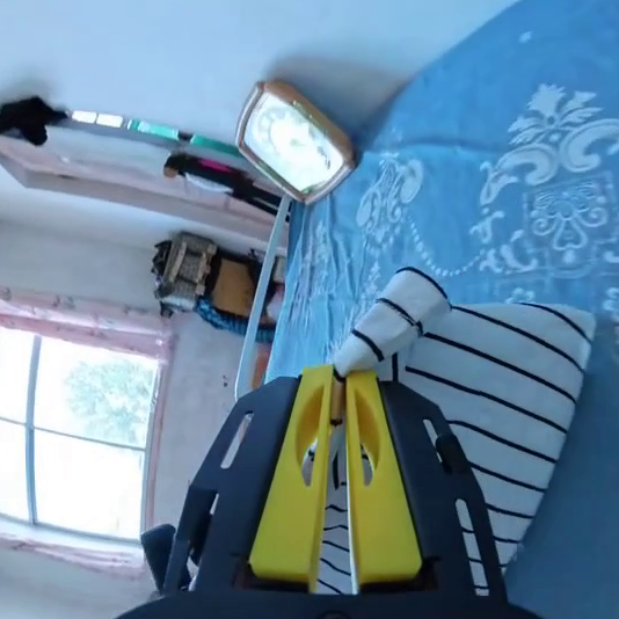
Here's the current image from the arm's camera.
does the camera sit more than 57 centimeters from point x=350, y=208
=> yes
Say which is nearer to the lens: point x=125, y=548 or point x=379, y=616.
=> point x=379, y=616
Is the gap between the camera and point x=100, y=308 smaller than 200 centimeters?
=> no
